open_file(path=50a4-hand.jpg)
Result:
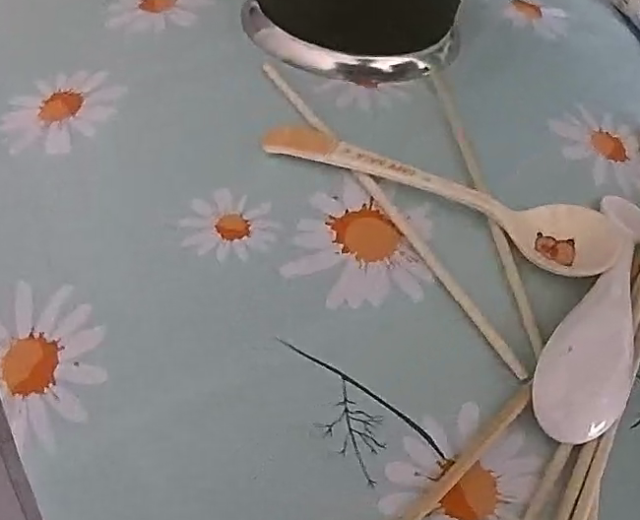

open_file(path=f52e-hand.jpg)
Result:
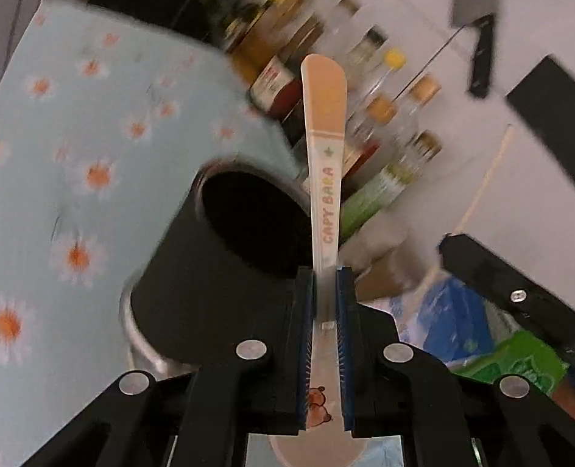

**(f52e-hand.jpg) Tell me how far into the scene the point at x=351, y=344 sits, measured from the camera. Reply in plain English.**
The point at x=351, y=344 is at a depth of 8.8 cm.

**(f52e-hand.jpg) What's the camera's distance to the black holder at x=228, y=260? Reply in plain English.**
The range from the camera to the black holder at x=228, y=260 is 20.4 cm.

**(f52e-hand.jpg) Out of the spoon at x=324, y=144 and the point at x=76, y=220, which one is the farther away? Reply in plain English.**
Of the spoon at x=324, y=144 and the point at x=76, y=220, the one farther from the camera is the point at x=76, y=220.

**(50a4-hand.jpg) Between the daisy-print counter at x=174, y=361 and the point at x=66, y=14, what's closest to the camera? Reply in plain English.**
Out of the daisy-print counter at x=174, y=361 and the point at x=66, y=14, closest to the camera is the daisy-print counter at x=174, y=361.

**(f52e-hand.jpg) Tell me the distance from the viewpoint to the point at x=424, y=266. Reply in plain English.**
Relative to the camera, the point at x=424, y=266 sits at a depth of 48.5 cm.

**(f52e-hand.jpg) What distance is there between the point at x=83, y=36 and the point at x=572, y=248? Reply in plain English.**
The point at x=83, y=36 and the point at x=572, y=248 sit about 75.3 cm from each other.

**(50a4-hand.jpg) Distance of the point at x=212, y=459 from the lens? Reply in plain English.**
The point at x=212, y=459 appears at a camera distance of 18.4 cm.

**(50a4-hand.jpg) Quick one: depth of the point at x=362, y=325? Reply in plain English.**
The range from the camera to the point at x=362, y=325 is 21.7 cm.

